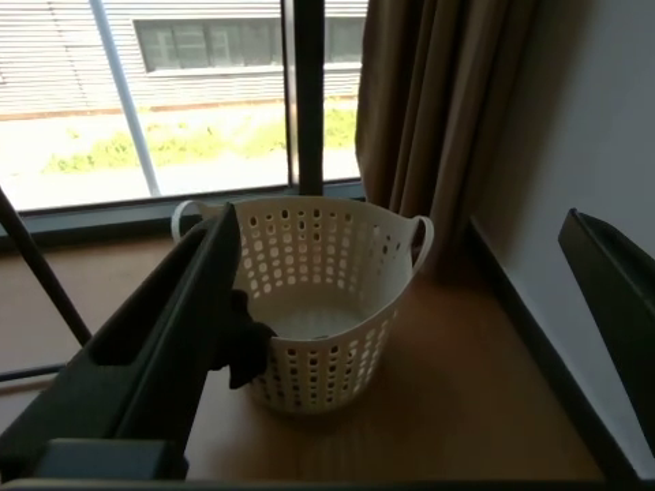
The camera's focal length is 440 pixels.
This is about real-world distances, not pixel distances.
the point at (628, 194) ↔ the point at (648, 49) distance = 22.3 cm
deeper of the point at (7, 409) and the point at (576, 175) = The point at (7, 409)
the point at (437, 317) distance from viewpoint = 110.3 cm
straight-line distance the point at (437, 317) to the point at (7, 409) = 94.2 cm
